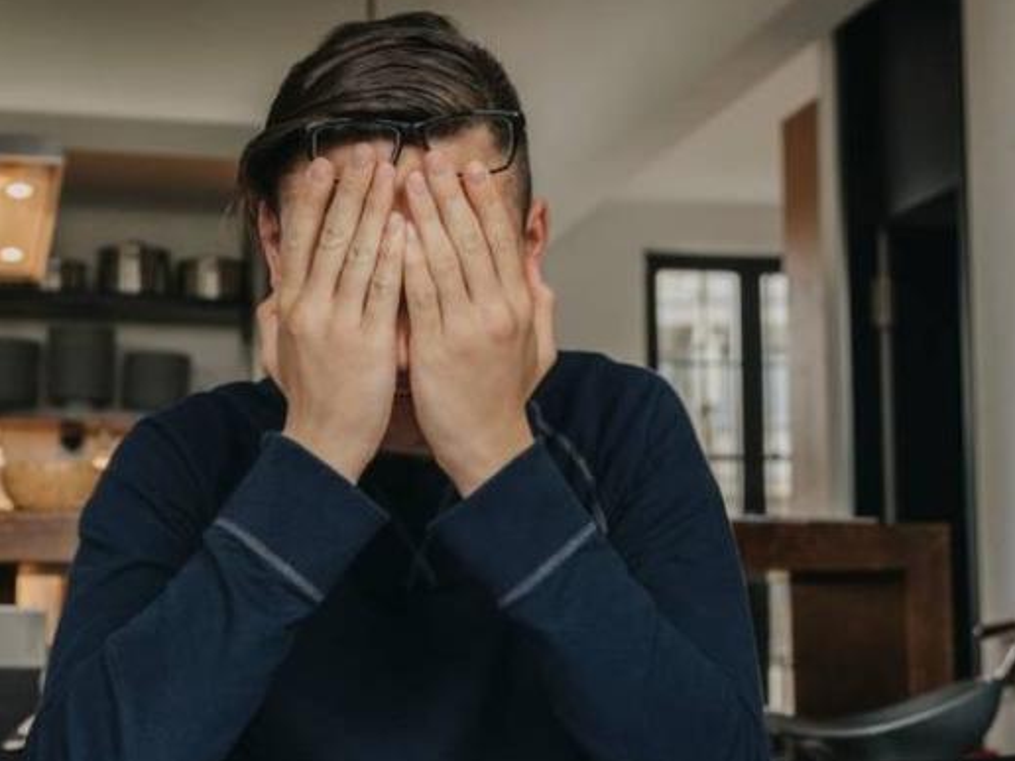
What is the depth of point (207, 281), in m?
7.266
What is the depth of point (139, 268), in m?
7.168
